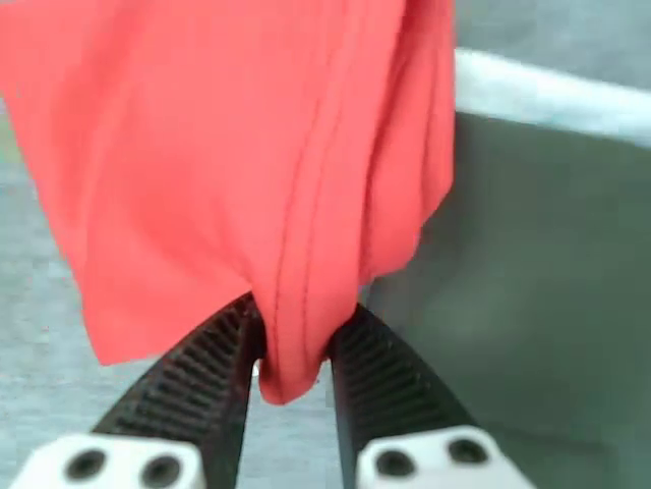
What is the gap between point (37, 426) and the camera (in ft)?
0.801

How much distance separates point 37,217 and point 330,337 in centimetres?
16.6

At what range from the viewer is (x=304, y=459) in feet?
0.825

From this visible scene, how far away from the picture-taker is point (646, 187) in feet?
0.563

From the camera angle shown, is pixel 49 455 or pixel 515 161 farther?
pixel 515 161

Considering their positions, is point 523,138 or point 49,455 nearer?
point 49,455

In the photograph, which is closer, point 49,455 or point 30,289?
point 49,455

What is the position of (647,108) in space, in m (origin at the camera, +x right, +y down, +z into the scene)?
(0.139, -0.055, 0.196)

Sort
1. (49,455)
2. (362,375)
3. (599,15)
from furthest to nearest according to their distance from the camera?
(599,15) > (362,375) > (49,455)

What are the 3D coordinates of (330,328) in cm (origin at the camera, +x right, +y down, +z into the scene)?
(0.3, 2.3, 12.0)

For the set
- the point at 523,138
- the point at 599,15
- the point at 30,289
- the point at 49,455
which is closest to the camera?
the point at 49,455

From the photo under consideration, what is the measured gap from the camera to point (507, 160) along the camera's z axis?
17.3 cm

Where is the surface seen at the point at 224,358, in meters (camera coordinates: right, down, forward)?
(-0.021, 0.026, 0.101)

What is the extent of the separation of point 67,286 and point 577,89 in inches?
9.73

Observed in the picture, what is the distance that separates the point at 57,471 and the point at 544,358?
0.580 feet

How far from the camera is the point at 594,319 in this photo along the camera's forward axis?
0.183m

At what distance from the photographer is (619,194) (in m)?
0.173

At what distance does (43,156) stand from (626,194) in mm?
225

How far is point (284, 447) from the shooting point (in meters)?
0.249

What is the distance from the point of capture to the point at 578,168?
0.565 feet

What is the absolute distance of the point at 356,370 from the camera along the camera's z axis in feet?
0.331

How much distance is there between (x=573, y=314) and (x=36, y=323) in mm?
244

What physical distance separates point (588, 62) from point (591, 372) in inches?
5.14
